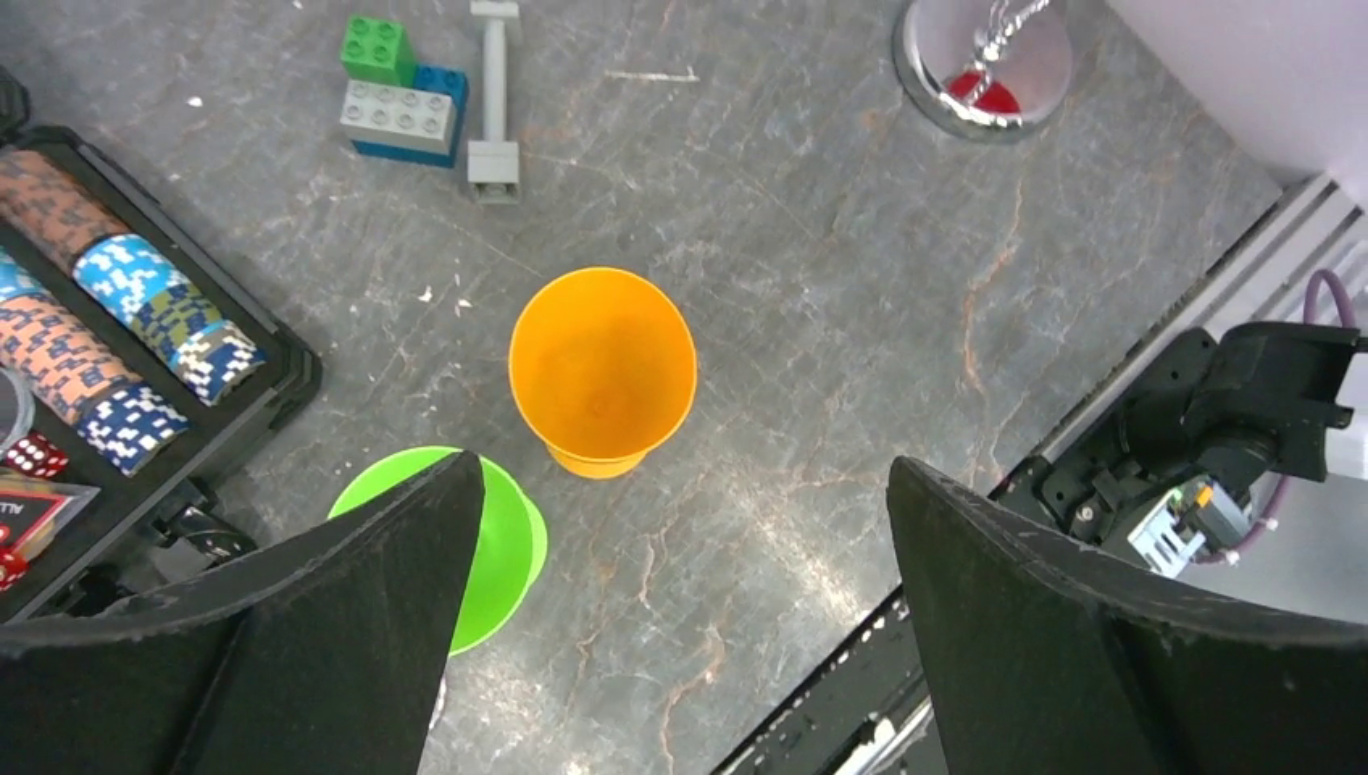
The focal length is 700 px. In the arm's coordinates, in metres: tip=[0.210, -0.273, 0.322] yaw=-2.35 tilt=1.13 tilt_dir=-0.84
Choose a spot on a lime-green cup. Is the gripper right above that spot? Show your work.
Lime-green cup: at (510, 548)
Spot straight below the gripper: (625, 534)
Gap right in the picture ~ -0.053 m
Gap up in the picture ~ -0.012 m
Picture right, in the arm's axes = (cos(yaw), sin(yaw)) = (cos(-2.35), sin(-2.35)) = (-0.703, -0.711)
Picture up, in the arm's axes = (-sin(yaw), cos(yaw)) = (0.711, -0.703)
Move = gap right * picture right + gap up * picture up = -0.053 * (-0.703, -0.711) + (-0.012) * (0.711, -0.703) = (0.029, 0.046) m
New position = tip + move = (0.210, -0.273) + (0.029, 0.046) = (0.239, -0.227) m
Length of the move = sqrt(0.029**2 + 0.046**2) = 0.054 m
Lined up (within 0.02 m)? 0.054 >= 0.02, so no
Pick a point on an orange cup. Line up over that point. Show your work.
Orange cup: at (600, 351)
Spot straight below the gripper: (625, 534)
Gap right in the picture ~ -0.019 m
Gap up in the picture ~ 0.092 m
Picture right, in the arm's axes = (cos(yaw), sin(yaw)) = (cos(-2.35), sin(-2.35)) = (-0.703, -0.711)
Picture up, in the arm's axes = (-sin(yaw), cos(yaw)) = (0.711, -0.703)
Move = gap right * picture right + gap up * picture up = -0.019 * (-0.703, -0.711) + 0.092 * (0.711, -0.703) = (0.079, -0.051) m
New position = tip + move = (0.210, -0.273) + (0.079, -0.051) = (0.289, -0.324) m
Length of the move = sqrt(0.079**2 + (-0.051)**2) = 0.094 m
Lined up before the move (within 0.02 m)? 0.094 >= 0.02, so no
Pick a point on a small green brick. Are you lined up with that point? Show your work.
Small green brick: at (378, 52)
Spot straight below the gripper: (625, 534)
Gap right in the picture ~ -0.161 m
Gap up in the picture ~ 0.288 m
Picture right, in the arm's axes = (cos(yaw), sin(yaw)) = (cos(-2.35), sin(-2.35)) = (-0.703, -0.711)
Picture up, in the arm's axes = (-sin(yaw), cos(yaw)) = (0.711, -0.703)
Move = gap right * picture right + gap up * picture up = -0.161 * (-0.703, -0.711) + 0.288 * (0.711, -0.703) = (0.318, -0.088) m
New position = tip + move = (0.210, -0.273) + (0.318, -0.088) = (0.528, -0.361) m
Length of the move = sqrt(0.318**2 + (-0.088)**2) = 0.330 m
Lined up (within 0.02 m)? 0.330 >= 0.02, so no
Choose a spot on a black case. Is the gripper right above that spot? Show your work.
Black case: at (144, 499)
Spot straight below the gripper: (625, 534)
Gap right in the picture ~ -0.255 m
Gap up in the picture ~ 0.015 m
Picture right, in the arm's axes = (cos(yaw), sin(yaw)) = (cos(-2.35), sin(-2.35)) = (-0.703, -0.711)
Picture up, in the arm's axes = (-sin(yaw), cos(yaw)) = (0.711, -0.703)
Move = gap right * picture right + gap up * picture up = -0.255 * (-0.703, -0.711) + 0.015 * (0.711, -0.703) = (0.190, 0.171) m
New position = tip + move = (0.210, -0.273) + (0.190, 0.171) = (0.400, -0.102) m
Length of the move = sqrt(0.190**2 + 0.171**2) = 0.256 m
Lined up (within 0.02 m)? 0.256 >= 0.02, so no
